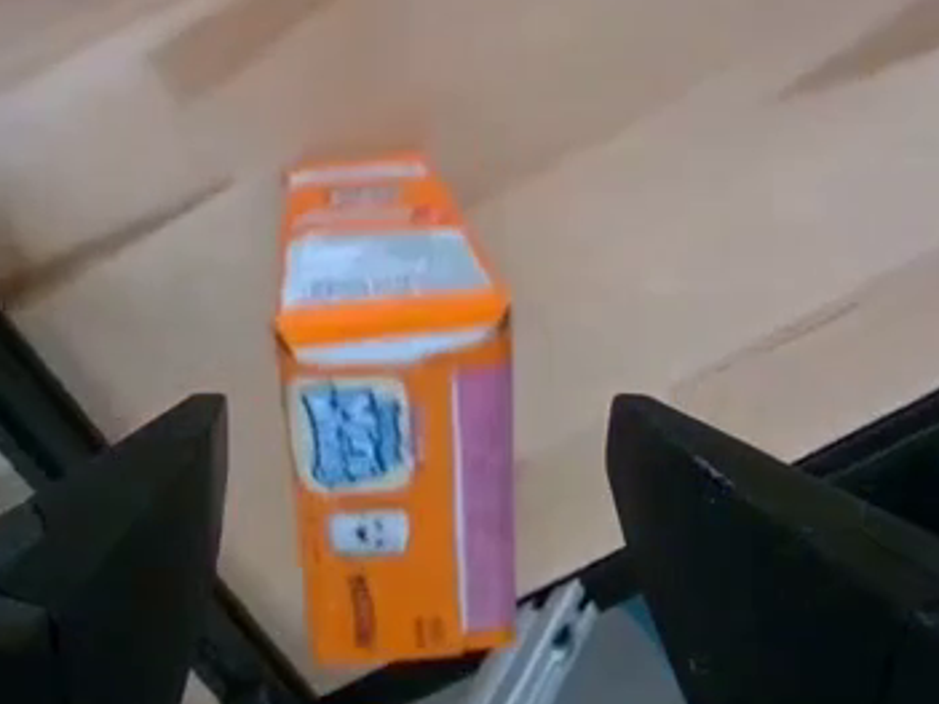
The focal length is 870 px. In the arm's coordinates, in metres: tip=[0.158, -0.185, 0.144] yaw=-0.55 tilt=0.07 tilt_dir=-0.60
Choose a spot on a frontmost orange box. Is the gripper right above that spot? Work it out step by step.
Frontmost orange box: pixel (394, 309)
Going straight down, the gripper lands at: (389, 298)
Gap right in the picture: about 0.001 m
Gap up in the picture: about -0.001 m
Picture right, in the arm's axes = (cos(yaw), sin(yaw)) = (cos(-0.55), sin(-0.55)) = (0.853, -0.523)
Picture up, in the arm's axes = (-sin(yaw), cos(yaw)) = (0.523, 0.853)
Move = gap right * picture right + gap up * picture up = 0.001 * (0.853, -0.523) + (-0.001) * (0.523, 0.853) = (0.000, -0.001) m
Target = tip + move = (0.158, -0.185) + (0.000, -0.001) = (0.158, -0.186) m
Distance to move = sqrt(0.000^2 + (-0.001)^2) = 0.001 m
Lined up (within 0.02 m)? 0.001 < 0.02, so yes
